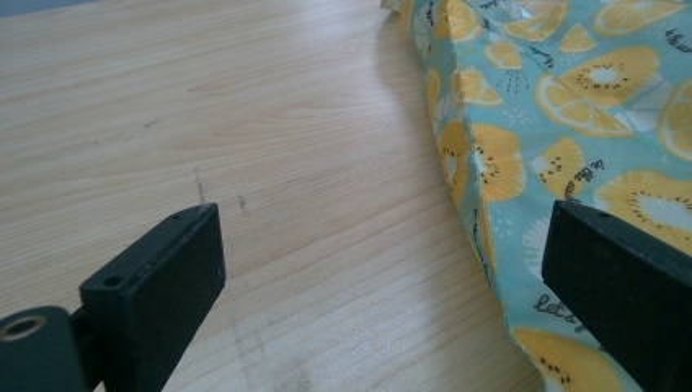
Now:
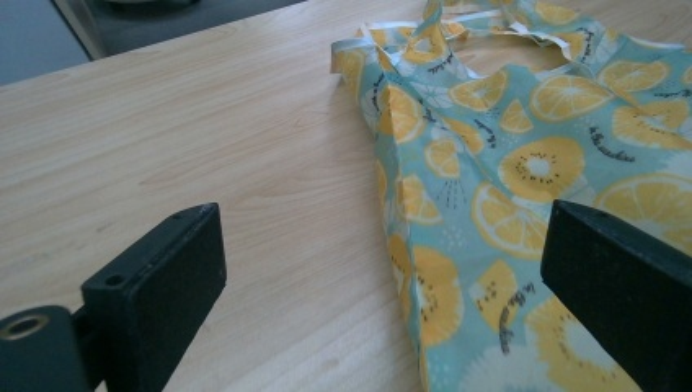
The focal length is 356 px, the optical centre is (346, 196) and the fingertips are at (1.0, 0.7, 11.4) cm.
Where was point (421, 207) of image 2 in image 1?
[480, 92]
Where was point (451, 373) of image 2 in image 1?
[514, 226]
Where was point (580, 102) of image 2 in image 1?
[654, 11]
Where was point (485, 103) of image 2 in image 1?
[541, 35]
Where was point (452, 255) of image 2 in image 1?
[515, 130]
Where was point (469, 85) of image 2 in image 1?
[523, 23]
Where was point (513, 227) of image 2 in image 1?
[580, 109]
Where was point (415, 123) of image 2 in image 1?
[473, 27]
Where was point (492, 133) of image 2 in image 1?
[549, 56]
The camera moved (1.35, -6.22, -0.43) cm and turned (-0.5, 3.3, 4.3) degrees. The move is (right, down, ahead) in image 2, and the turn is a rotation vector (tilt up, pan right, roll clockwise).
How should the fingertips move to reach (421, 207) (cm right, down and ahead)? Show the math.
Match in image 1: (480, 92)
Lens distortion: small
Without the rotation = (480, 92) rotated by (0.5, -3.3, -4.3) degrees = (449, 82)
Parallax in y = 82 - 207 = -125 px
Pixels from centre = 82 - 196 = -114 px
Depth = (focal length * move down - pixels from centre * move ahead) / parallax = (356 * (-6.22) - (-114) * (-0.43)) / (-125) = (-2214.32 - 49.02) / (-125) = -2263.34 / (-125) = 18.1 cm
Right of the camera = (x - centre x) * depth / focal length = (421 - 346) * 18.1 / 356 = 3.8 cm
Down from the camera = (y - centre y) * depth / focal length = (207 - 196) * 18.1 / 356 = 0.6 cm
Offset = (right, down, depth) - fingertips = (3.8, 0.6, 18.1) - (1.0, 0.7, 11.4) = (2.8, -0.1, 6.7) cm
Would closing now pinch that exact spot? no
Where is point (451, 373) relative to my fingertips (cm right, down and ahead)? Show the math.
Match in image 1: (514, 226)
Lens distortion: small
Without the rotation = (514, 226) rotated by (0.5, -3.3, -4.3) degrees = (491, 211)
Parallax in y = 211 - 373 = -162 px
Pixels from centre = 211 - 196 = 15 px
Depth = (focal length * move down - pixels from centre * move ahead) / parallax = (356 * (-6.22) - 15 * (-0.43)) / (-162) = (-2214.32 - (-6.45)) / (-162) = -2207.87 / (-162) = 13.6 cm
Right of the camera = (x - centre x) * depth / focal length = (451 - 346) * 13.6 / 356 = 4.0 cm
Down from the camera = (y - centre y) * depth / focal length = (373 - 196) * 13.6 / 356 = 6.8 cm
Offset = (right, down, depth) - fingertips = (4.0, 6.8, 13.6) - (1.0, 0.7, 11.4) = (3.0, 6.1, 2.2) cm
Would closing now pinch that exact spot? no
